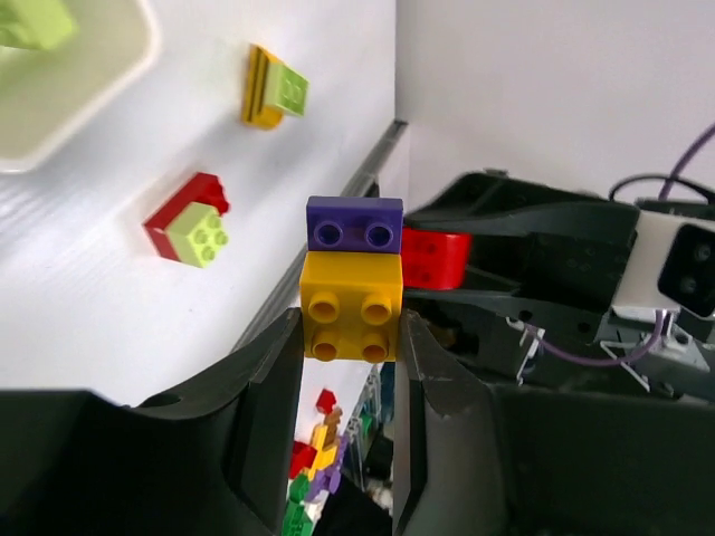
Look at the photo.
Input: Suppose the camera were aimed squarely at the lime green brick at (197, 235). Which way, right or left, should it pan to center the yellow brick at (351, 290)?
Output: right
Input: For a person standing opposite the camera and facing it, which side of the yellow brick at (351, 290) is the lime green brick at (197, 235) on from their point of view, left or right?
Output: right
